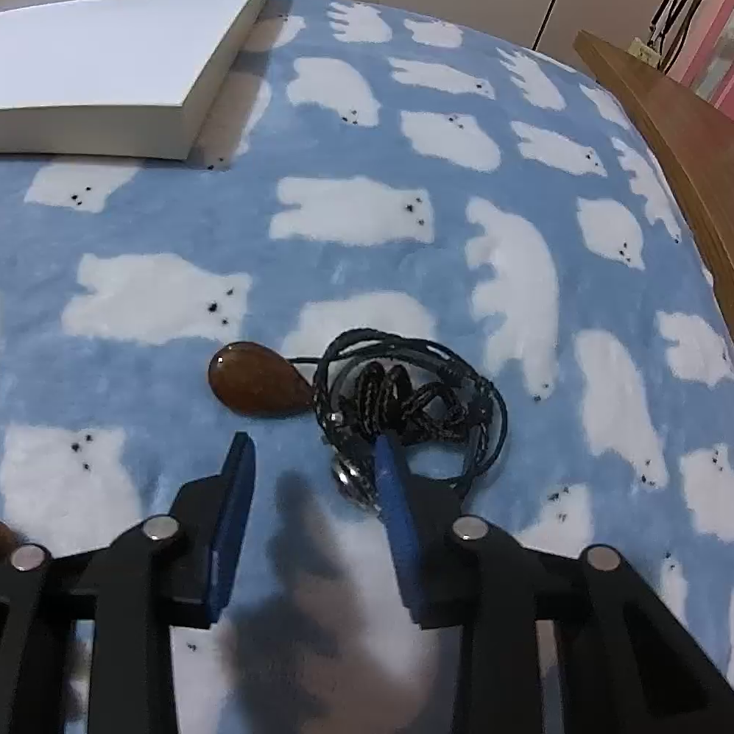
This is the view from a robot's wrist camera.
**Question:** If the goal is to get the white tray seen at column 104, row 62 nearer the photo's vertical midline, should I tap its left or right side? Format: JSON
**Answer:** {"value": "left"}

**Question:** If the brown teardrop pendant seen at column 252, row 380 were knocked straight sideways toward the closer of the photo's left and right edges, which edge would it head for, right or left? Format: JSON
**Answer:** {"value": "left"}

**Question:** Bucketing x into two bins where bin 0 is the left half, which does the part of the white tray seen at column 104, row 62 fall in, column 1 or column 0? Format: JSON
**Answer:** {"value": "column 0"}

